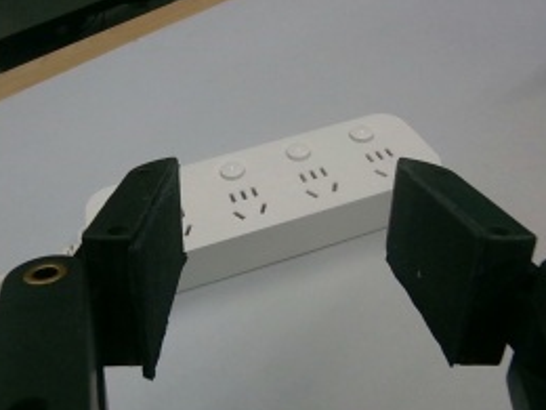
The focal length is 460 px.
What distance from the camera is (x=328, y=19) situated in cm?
48.7

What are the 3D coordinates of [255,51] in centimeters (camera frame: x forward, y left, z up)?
(44.9, 1.8, 15.0)

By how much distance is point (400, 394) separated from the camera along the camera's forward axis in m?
0.206

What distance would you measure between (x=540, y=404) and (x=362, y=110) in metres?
0.313

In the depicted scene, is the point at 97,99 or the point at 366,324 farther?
the point at 97,99

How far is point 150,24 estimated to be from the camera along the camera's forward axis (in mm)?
550

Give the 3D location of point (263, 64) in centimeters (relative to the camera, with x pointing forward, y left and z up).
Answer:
(43.0, 0.9, 13.1)

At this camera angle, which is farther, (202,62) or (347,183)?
(202,62)

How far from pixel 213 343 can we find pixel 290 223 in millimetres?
74

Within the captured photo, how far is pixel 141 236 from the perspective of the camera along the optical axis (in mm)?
80

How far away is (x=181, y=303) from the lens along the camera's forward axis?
24.9 cm

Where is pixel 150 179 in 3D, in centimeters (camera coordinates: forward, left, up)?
(10.0, 2.7, 0.5)

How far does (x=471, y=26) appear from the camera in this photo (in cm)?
45.1

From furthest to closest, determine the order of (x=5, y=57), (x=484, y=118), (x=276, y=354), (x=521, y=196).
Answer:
(x=5, y=57) > (x=484, y=118) > (x=521, y=196) > (x=276, y=354)

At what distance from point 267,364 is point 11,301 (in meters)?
0.170

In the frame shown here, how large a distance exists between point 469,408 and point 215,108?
11.14 inches

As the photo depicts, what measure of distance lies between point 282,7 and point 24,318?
0.519m

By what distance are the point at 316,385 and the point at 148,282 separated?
0.153 meters

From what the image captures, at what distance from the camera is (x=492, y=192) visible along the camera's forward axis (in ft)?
0.957

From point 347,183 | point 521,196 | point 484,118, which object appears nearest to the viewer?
point 347,183

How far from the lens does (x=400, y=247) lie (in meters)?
0.108

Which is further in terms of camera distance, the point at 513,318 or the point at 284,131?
the point at 284,131

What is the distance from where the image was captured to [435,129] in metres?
0.341
